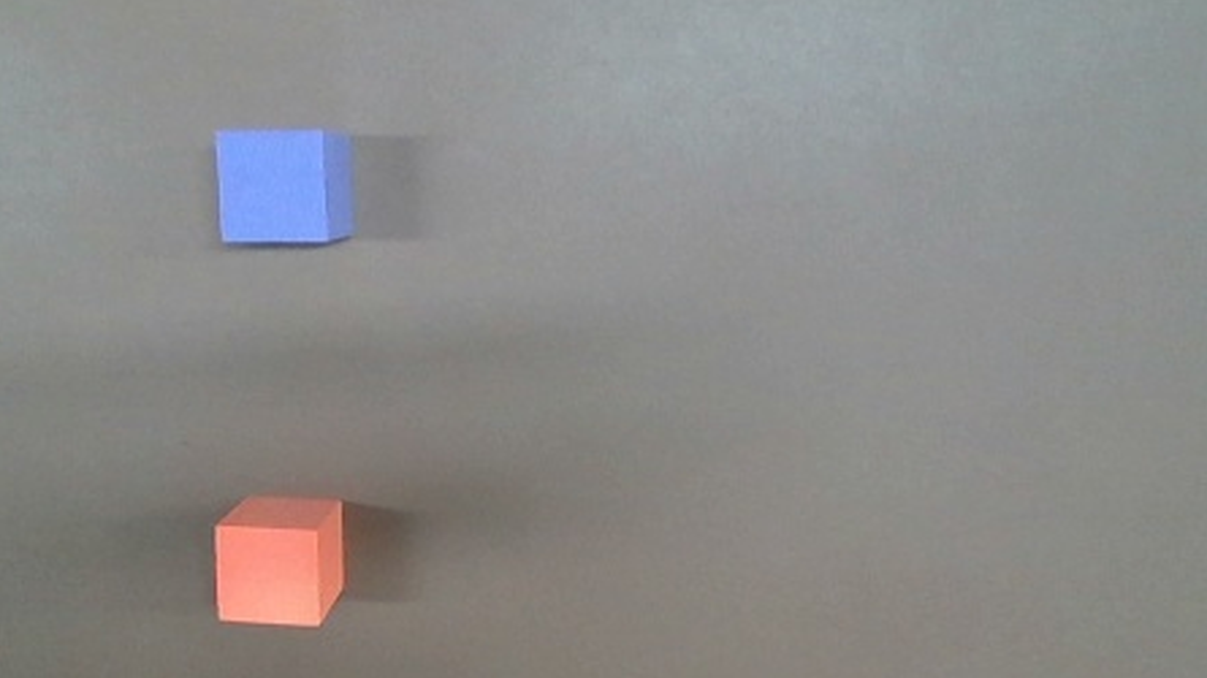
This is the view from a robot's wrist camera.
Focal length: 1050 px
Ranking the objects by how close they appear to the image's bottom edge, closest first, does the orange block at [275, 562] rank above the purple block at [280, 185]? yes
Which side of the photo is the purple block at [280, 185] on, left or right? left
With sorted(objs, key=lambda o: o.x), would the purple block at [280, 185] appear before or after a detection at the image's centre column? before
